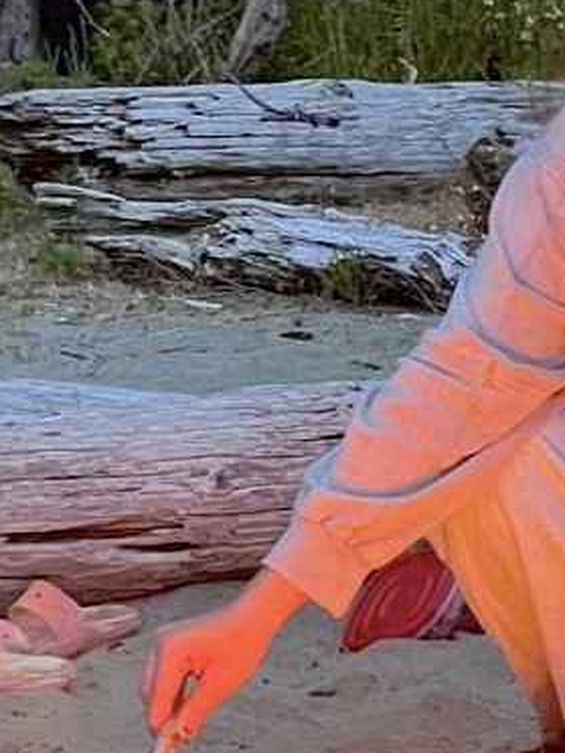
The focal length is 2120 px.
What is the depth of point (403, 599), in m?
3.725
